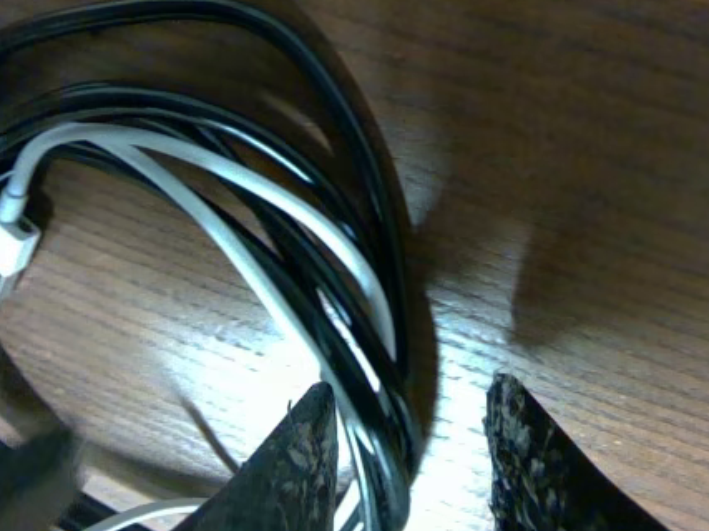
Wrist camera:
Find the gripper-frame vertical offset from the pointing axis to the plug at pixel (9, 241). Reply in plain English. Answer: 23mm up in the wrist view.
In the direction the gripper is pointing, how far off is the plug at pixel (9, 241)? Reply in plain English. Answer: About 32mm.
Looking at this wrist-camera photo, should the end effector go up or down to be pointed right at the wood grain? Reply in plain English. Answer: Up from the camera's view.
